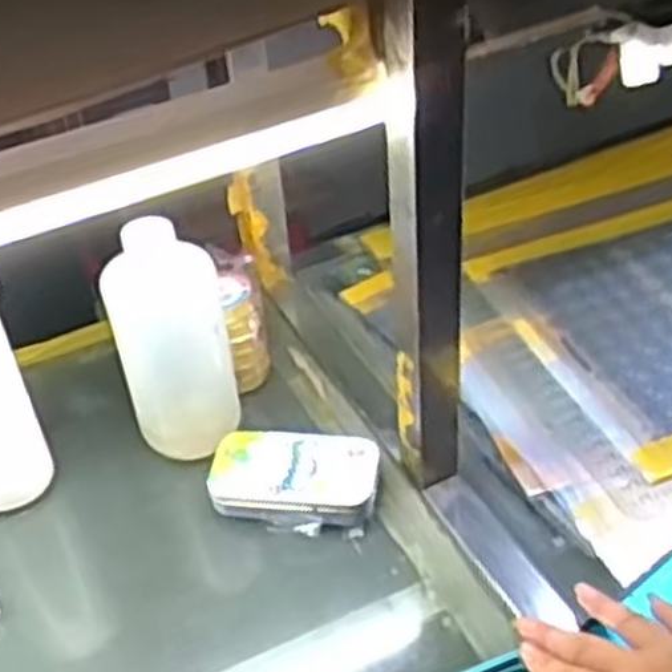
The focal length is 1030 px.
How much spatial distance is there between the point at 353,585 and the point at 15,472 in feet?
0.79

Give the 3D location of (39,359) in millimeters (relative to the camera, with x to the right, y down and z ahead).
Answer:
(-236, 19, 813)

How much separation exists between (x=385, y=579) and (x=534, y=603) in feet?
0.30

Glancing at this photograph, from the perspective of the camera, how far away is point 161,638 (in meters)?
0.60

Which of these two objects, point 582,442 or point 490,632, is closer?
point 490,632

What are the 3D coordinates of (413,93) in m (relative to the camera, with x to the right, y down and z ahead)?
(0.036, -0.113, 0.510)

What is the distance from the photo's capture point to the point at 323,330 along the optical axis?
83.3 cm

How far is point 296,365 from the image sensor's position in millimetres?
788

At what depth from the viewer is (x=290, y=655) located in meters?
0.59

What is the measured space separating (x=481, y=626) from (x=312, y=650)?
0.333 feet

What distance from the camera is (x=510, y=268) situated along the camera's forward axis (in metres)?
0.82

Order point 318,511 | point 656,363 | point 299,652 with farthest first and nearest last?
point 656,363
point 318,511
point 299,652

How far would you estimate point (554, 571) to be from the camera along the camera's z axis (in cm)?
61.8

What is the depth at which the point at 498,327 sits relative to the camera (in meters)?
0.81

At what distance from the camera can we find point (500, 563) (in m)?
0.63

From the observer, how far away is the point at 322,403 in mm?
758

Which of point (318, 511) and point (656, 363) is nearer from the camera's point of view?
point (318, 511)

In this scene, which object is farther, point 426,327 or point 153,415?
point 153,415

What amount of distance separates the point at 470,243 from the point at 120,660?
1.431 feet

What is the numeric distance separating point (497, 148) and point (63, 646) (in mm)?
491

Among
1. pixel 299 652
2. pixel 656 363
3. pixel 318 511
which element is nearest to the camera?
pixel 299 652

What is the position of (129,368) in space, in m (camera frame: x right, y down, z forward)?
(-0.136, 0.022, 0.677)
